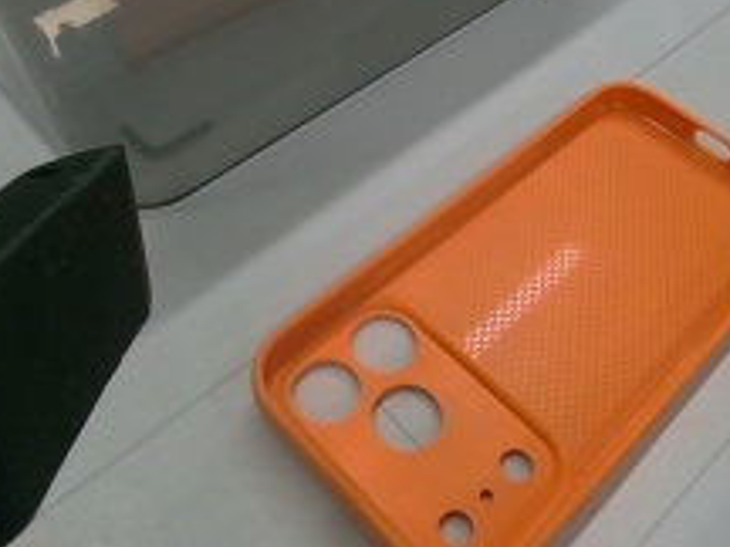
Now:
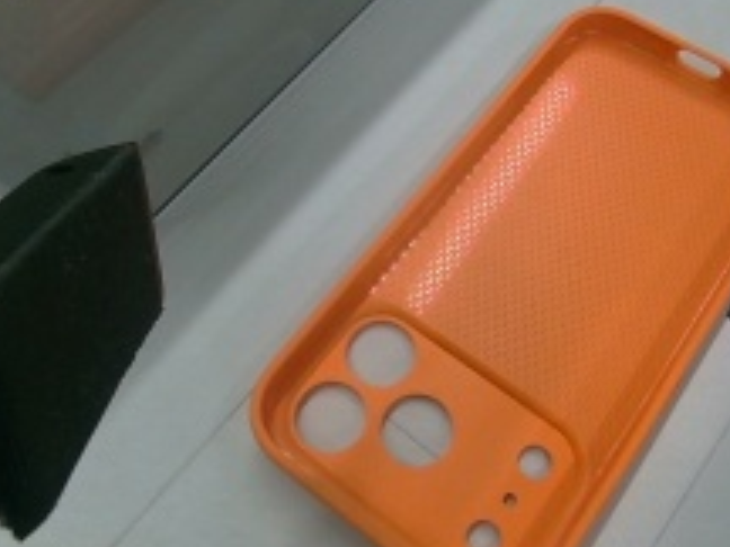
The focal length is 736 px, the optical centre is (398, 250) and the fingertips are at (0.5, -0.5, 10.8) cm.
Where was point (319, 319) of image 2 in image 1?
[325, 305]
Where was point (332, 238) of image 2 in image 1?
[354, 239]
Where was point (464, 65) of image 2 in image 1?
[498, 116]
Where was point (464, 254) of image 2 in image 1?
[475, 271]
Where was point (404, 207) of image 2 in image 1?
[423, 222]
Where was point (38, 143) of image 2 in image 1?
[118, 108]
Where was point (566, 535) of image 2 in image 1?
[536, 538]
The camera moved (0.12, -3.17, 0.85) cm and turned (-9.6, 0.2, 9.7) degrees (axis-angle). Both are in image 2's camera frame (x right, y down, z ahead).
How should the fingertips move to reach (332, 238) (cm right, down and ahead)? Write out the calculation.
Same point in image 1: (354, 239)
Lens distortion: small
Corrected for the turn = (354, 239) rotated by (9.6, -0.2, -9.7) degrees = (339, 123)
Disparity in y = 123 - 238 = -115 px
Pixels from centre = 123 - 250 = -127 px
Depth = (focal length · move down - pixels from centre · move ahead) / disparity = (736 · (-3.17) - (-127) · 0.85) / (-115) = (-2333.12 - (-107.95)) / (-115) = -2225.17 / (-115) = 19.3 cm
Right of the camera = (x - centre x) · depth / focal length = (332 - 398) · 19.3 / 736 = -1.7 cm
Down from the camera = (y - centre y) · depth / focal length = (238 - 250) · 19.3 / 736 = -0.3 cm
From the fingertips = (right, down, depth) - fingertips = (-1.7, -0.3, 19.3) - (0.5, -0.5, 10.8) = (-2.2, 0.2, 8.5) cm
Between the fingers? no
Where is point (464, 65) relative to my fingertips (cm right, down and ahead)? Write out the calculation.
Same point in image 1: (498, 116)
Lens distortion: small
Corrected for the turn = (498, 116) rotated by (9.6, -0.2, -9.7) degrees = (464, -32)
Disparity in y = -32 - 65 = -97 px
Pixels from centre = -32 - 250 = -282 px
Depth = (focal length · move down - pixels from centre · move ahead) / disparity = (736 · (-3.17) - (-282) · 0.85) / (-97) = (-2333.12 - (-239.7)) / (-97) = -2093.42 / (-97) = 21.6 cm
Right of the camera = (x - centre x) · depth / focal length = (464 - 398) · 21.6 / 736 = 1.9 cm
Down from the camera = (y - centre y) · depth / focal length = (65 - 250) · 21.6 / 736 = -5.4 cm
From the fingertips = (right, down, depth) - fingertips = (1.9, -5.4, 21.6) - (0.5, -0.5, 10.8) = (1.4, -4.9, 10.8) cm
Between the fingers? no
